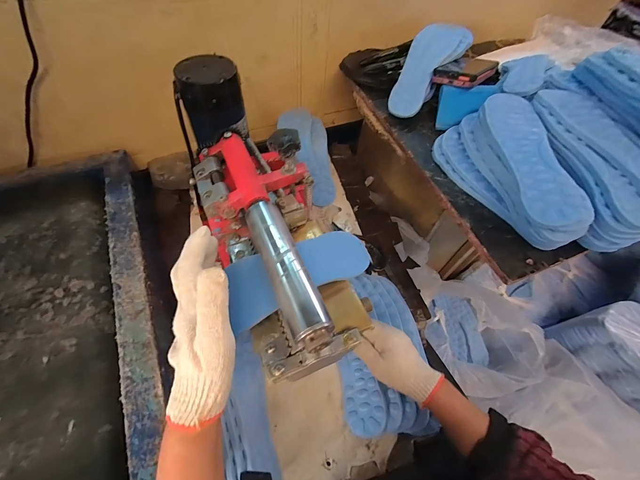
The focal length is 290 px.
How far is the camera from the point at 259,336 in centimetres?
29.4

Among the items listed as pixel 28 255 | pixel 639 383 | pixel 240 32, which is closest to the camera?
pixel 28 255

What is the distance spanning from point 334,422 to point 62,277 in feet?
1.500

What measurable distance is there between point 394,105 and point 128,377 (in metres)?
0.591

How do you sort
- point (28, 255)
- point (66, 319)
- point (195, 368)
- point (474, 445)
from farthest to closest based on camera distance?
1. point (28, 255)
2. point (66, 319)
3. point (474, 445)
4. point (195, 368)

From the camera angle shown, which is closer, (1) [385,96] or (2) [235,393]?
(2) [235,393]

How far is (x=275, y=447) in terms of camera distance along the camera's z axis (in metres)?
0.404

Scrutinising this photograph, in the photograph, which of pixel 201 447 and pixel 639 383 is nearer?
pixel 201 447

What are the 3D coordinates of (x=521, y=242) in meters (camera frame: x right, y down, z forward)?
(0.290, 0.003, 0.415)

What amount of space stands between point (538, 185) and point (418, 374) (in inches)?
11.27

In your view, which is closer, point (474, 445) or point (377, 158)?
point (474, 445)

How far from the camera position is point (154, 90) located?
20.83 inches

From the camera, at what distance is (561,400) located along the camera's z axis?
0.728 m

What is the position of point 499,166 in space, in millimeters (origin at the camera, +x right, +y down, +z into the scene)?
(258, -106, 415)

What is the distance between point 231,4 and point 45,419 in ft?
2.125

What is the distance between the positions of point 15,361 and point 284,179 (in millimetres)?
405

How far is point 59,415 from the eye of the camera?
0.331 metres

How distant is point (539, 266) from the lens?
40.0 cm

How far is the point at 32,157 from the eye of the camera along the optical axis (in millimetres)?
532

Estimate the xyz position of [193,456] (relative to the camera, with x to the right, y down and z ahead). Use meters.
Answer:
(-0.100, 0.171, 0.228)

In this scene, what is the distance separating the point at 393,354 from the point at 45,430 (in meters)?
0.415

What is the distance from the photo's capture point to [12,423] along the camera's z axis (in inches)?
12.73

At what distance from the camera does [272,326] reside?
300 mm
